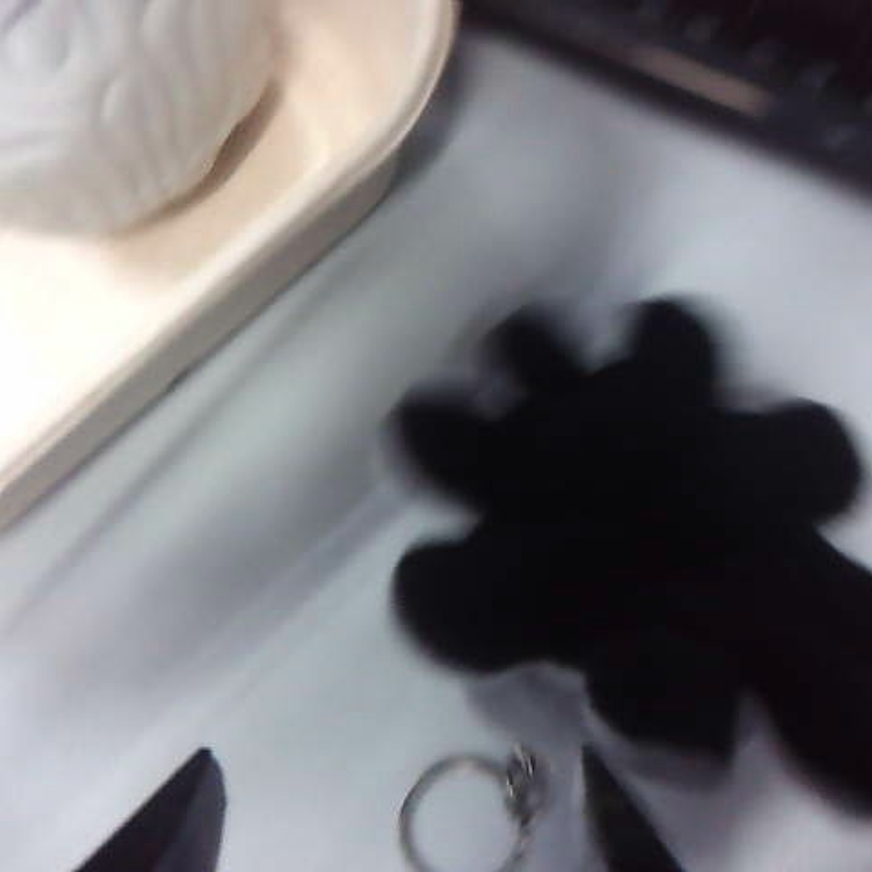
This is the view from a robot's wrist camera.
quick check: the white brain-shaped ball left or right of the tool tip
Left, judging by the image.
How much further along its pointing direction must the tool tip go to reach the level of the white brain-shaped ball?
It's 0.093 m.
